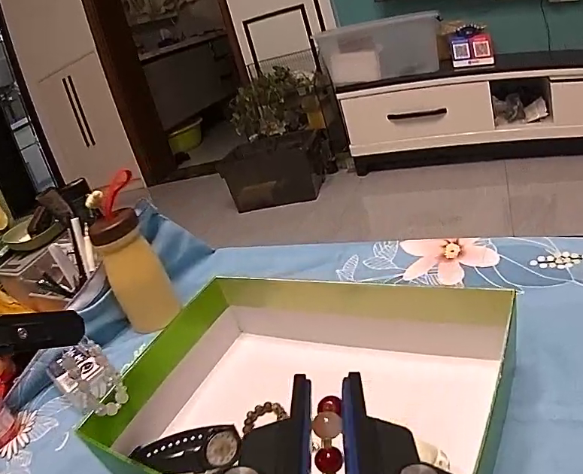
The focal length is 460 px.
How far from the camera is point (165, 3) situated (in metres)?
3.81

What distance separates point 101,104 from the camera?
8.644 feet

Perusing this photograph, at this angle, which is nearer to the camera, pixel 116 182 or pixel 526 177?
pixel 116 182

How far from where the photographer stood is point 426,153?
1842 millimetres

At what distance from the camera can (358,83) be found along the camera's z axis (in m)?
1.76

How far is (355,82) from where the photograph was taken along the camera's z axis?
1771 mm

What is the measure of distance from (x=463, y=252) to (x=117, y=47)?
2.66 meters

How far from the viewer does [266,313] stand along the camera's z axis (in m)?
0.43

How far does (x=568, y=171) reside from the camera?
1518mm

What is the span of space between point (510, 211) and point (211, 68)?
9.788ft

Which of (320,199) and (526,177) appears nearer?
(526,177)

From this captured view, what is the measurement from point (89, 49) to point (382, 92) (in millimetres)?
1823

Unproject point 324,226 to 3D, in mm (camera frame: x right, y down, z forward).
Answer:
(119, -40, 1670)

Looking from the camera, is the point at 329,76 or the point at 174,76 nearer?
the point at 329,76

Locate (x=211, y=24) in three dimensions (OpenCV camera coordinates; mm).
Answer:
(-742, -1917, 3835)

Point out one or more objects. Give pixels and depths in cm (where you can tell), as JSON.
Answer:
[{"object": "black watch", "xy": [194, 447], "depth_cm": 31.8}, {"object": "red-and-white bead bracelet", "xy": [327, 434]}]

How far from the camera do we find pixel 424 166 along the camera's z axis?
1.87 meters

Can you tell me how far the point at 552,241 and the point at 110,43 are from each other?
270.0cm
